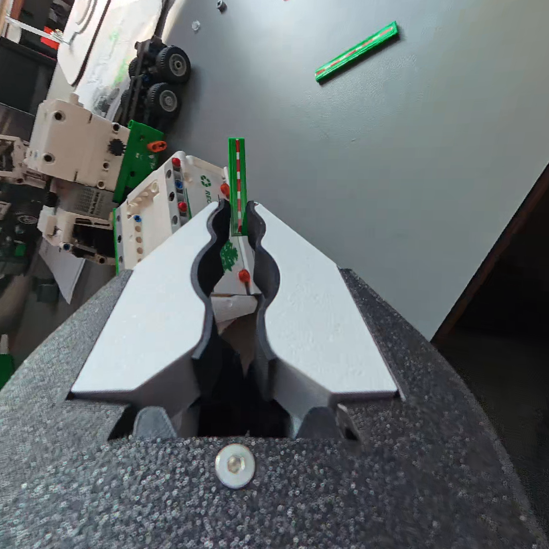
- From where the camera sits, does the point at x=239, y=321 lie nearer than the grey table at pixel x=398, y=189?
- no
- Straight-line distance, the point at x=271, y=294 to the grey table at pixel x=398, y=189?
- approximately 10.0 cm
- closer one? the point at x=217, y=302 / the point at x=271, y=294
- the point at x=271, y=294
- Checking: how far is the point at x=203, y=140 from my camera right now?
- approximately 25.8 cm
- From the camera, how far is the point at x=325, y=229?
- approximately 18.5 cm
